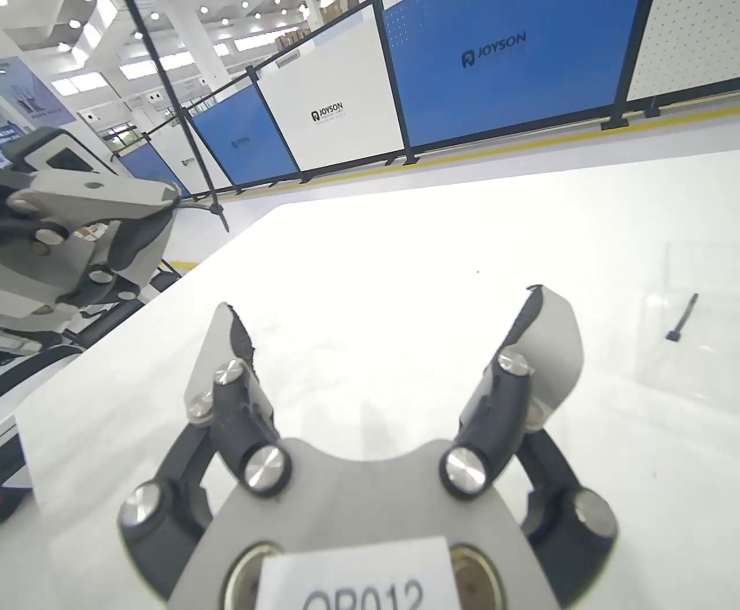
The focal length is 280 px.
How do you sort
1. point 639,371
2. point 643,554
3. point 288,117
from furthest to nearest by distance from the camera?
point 288,117
point 639,371
point 643,554

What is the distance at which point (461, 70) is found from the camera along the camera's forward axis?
5.923ft

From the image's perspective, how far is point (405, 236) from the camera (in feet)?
1.23

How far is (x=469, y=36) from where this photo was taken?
5.454 feet

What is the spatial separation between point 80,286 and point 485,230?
358mm

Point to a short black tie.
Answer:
(681, 319)

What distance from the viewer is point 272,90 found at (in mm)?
2441

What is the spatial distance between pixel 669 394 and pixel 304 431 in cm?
24.7

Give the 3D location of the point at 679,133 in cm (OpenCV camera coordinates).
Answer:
(163.1, -84.9, 140.0)

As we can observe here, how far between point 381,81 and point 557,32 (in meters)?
1.16

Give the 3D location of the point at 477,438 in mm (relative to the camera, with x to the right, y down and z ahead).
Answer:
(25, 37, 65)

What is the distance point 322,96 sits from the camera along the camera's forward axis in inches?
90.44

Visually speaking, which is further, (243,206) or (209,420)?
(243,206)

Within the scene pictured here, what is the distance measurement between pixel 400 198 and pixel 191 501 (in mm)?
478

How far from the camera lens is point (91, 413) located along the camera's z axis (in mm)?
306

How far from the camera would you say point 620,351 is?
18.3 cm

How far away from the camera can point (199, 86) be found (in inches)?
180.79

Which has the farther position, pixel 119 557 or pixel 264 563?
pixel 119 557
